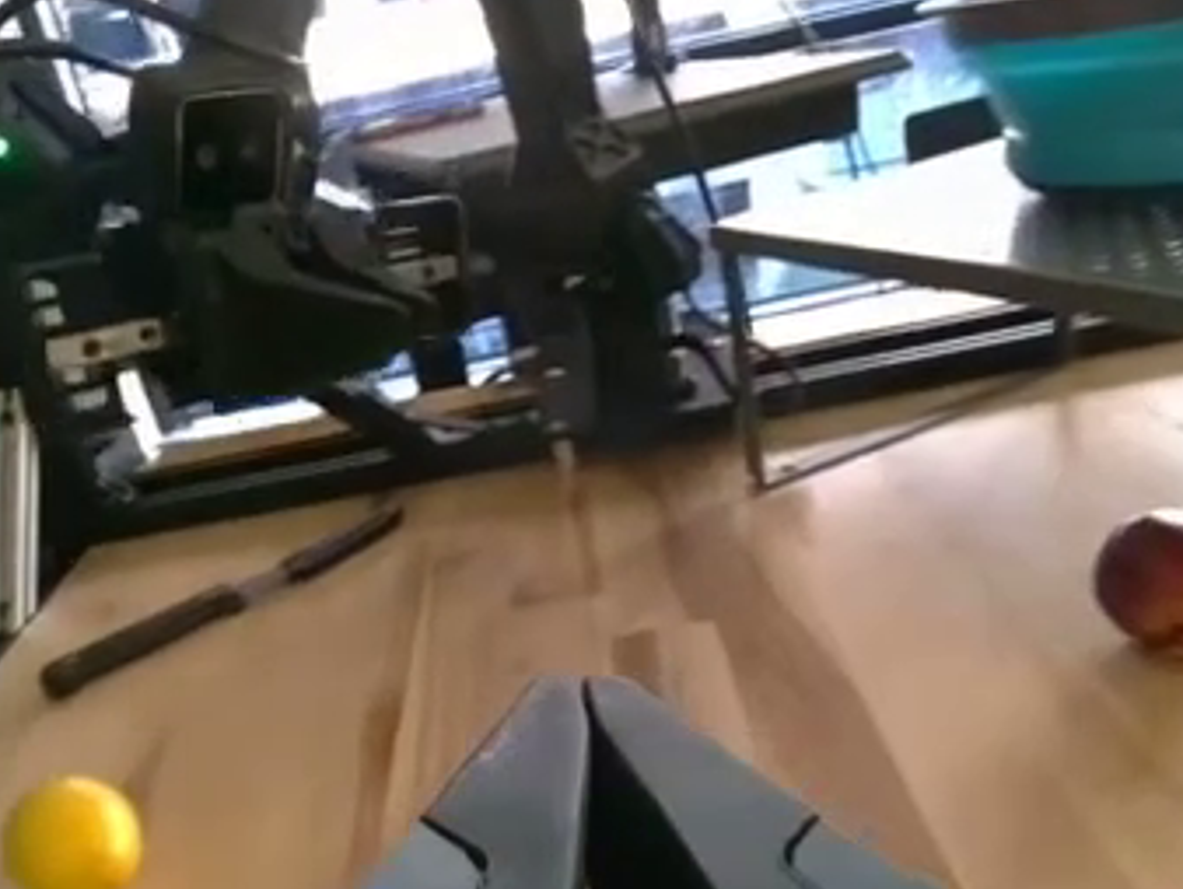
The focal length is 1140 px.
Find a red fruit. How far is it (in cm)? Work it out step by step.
Pixel: (1170, 561)
Endpoints: (1172, 509), (1172, 652)
Span in the image = 652 - 509 = 143 px
Real span ~ 5.0 cm
Depth = focal length * real span / span in the image = 1140 * 5.0 / 143 = 39.9 cm
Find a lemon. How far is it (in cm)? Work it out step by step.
Pixel: (71, 848)
Endpoints: (5, 845), (141, 845)
Span in the image = 141 - 5 = 136 px
Real span ~ 4.4 cm
Depth = focal length * real span / span in the image = 1140 * 4.4 / 136 = 36.9 cm
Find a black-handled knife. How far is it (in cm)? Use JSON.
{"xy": [134, 642], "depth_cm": 55.9}
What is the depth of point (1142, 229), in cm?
38.8
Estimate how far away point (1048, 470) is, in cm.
54.3
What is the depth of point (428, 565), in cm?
59.0
